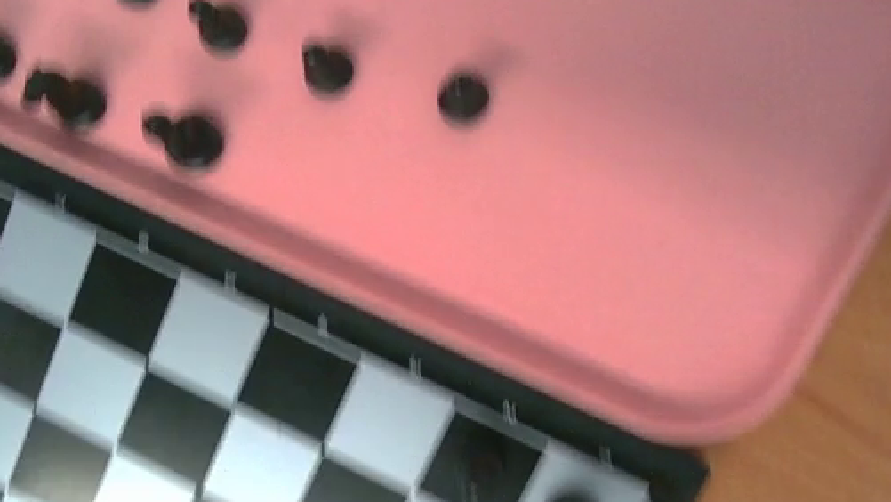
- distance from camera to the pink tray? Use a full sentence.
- The distance between the lens and the pink tray is 21.4 centimeters.
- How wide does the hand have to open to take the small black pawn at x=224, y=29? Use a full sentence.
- The small black pawn at x=224, y=29 measures 1.8 centimeters across.
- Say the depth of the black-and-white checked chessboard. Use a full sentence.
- From where the picture was taken, the black-and-white checked chessboard is about 23.4 centimeters away.
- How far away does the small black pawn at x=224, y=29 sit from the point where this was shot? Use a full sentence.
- The camera sees the small black pawn at x=224, y=29 at a depth of 21.7 centimeters.
